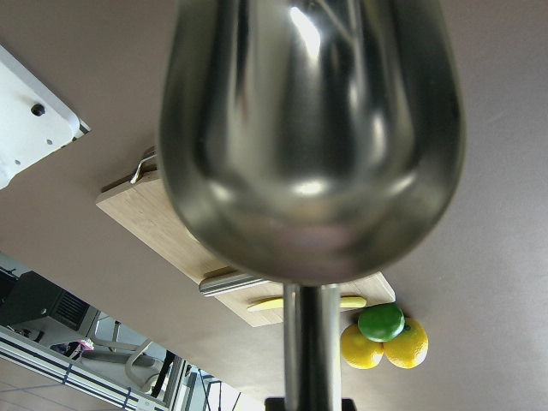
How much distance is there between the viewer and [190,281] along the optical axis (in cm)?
59.1

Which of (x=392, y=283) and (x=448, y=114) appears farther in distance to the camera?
(x=392, y=283)

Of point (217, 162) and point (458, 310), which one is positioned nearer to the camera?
point (217, 162)

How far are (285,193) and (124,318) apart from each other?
695 millimetres

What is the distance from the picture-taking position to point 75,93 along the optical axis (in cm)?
36.5

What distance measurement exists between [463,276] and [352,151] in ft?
1.568

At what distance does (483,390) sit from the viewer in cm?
77.8

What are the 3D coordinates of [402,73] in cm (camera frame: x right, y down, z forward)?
(3.6, -3.7, 11.2)

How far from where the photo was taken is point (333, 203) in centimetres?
10.5

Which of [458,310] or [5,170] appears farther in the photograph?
[458,310]

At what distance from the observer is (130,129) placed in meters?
0.390

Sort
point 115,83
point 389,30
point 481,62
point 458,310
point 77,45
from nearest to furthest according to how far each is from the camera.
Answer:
point 389,30, point 481,62, point 77,45, point 115,83, point 458,310

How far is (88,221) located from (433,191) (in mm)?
483

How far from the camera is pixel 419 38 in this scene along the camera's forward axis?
0.137m

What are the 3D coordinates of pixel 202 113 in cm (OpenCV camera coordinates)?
(-1.6, -2.0, 8.9)

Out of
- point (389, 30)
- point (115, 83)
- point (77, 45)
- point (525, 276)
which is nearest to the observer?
point (389, 30)

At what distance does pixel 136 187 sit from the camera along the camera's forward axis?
42.4cm

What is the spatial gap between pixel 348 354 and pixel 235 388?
0.452 m

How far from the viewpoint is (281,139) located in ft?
0.290

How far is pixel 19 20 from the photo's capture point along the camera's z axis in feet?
1.046

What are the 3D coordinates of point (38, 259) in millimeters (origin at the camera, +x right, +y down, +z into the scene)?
(-352, 82, 589)

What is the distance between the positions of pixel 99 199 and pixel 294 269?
15.89 inches

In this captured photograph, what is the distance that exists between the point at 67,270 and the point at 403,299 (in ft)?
1.652
